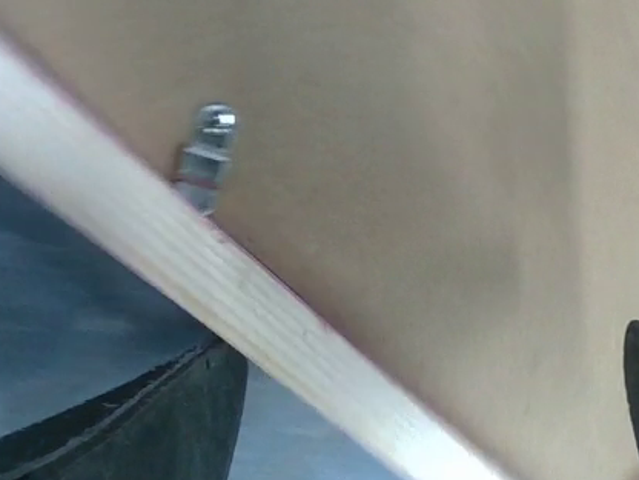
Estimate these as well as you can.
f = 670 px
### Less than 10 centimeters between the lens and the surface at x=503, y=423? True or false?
false

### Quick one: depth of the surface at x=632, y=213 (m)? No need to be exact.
About 0.19 meters from the camera.

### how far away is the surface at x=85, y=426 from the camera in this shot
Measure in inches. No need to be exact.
Its depth is about 4 inches.

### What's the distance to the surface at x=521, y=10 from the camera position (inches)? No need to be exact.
Maybe 7 inches.

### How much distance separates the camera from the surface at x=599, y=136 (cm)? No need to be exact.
Depth: 18 centimeters.

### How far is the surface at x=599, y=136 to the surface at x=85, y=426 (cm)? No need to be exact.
Roughly 15 centimeters.

